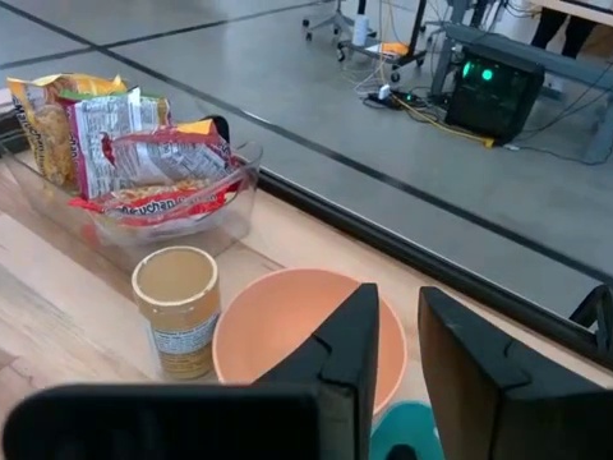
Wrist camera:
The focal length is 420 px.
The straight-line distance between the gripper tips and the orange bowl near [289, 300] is 28.5 centimeters.
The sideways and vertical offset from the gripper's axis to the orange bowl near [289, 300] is 7.8 centimeters left and 13.6 centimeters down.
